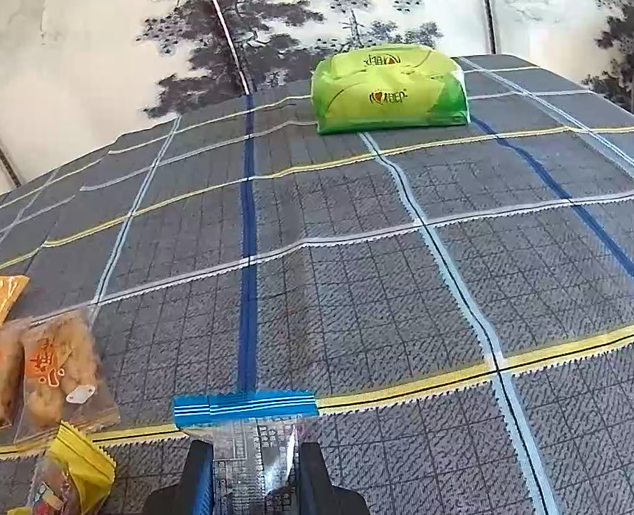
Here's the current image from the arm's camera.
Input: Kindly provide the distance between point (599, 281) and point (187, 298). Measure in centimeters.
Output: 22.4 cm
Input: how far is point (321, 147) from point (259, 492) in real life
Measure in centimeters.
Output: 30.7 cm
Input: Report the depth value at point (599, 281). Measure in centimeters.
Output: 18.6 cm
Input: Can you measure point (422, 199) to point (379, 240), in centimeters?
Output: 5.1 cm
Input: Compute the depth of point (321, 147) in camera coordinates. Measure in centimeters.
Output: 36.4 cm
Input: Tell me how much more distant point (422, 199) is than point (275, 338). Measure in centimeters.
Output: 7.4 cm
